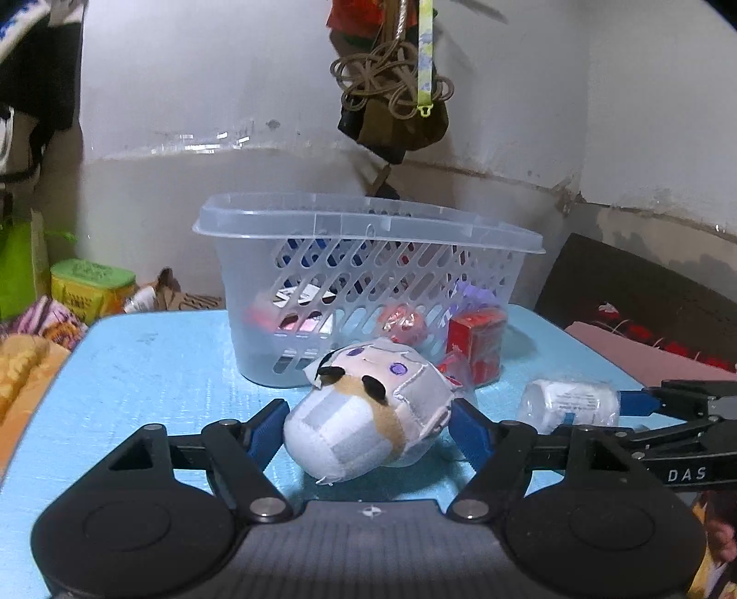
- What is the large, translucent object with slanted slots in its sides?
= It is a plastic basket.
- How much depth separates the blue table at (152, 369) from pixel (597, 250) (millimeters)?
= 811
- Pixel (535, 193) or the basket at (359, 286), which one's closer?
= basket at (359, 286)
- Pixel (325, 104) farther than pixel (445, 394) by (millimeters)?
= 684
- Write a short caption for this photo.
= A black gripper reaches around a small plush toy on a cluttered tabletop.
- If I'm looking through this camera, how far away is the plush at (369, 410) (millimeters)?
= 128
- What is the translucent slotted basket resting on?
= A light blue table
